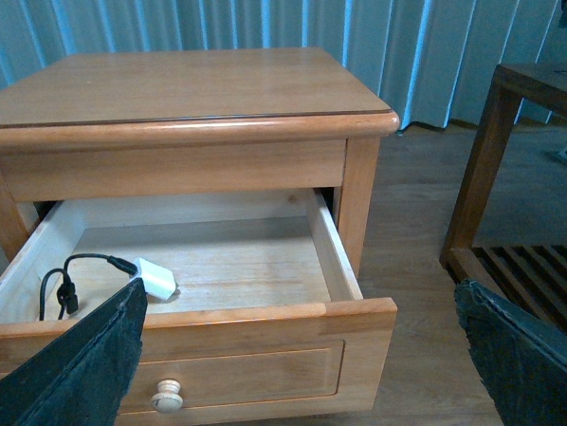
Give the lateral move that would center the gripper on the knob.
Estimate: 3.4 inches left.
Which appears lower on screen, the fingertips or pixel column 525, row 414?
In the picture, pixel column 525, row 414 appears lower than the fingertips.
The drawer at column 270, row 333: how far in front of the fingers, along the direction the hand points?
Roughly 4.9 inches.
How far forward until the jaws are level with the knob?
Around 4.0 inches to go.
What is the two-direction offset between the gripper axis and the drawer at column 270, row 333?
Go 0.1 inches left and 6.4 inches down.
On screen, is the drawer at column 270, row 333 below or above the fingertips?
In the image, the drawer at column 270, row 333 is below the fingertips.
